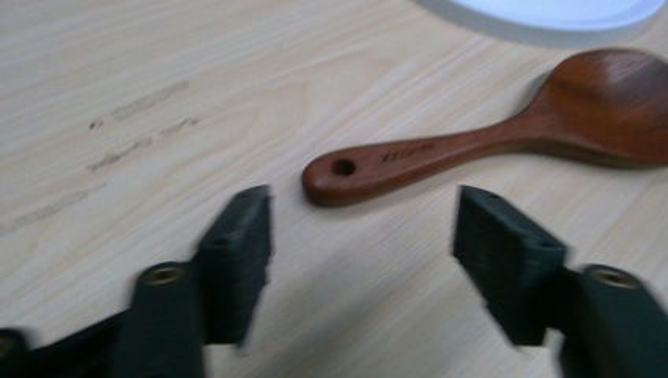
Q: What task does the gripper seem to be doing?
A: Reaching to pick up the spoon
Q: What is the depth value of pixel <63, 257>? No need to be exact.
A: 13 cm.
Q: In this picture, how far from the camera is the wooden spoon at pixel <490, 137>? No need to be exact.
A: 16 cm.
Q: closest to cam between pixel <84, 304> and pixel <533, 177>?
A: Pixel <84, 304>.
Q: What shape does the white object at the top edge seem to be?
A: Round
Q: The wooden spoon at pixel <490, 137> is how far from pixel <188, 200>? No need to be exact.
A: 14 cm.
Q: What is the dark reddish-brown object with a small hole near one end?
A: A wooden spoon
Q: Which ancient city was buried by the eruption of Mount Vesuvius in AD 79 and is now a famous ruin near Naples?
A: The city was Pompeii.
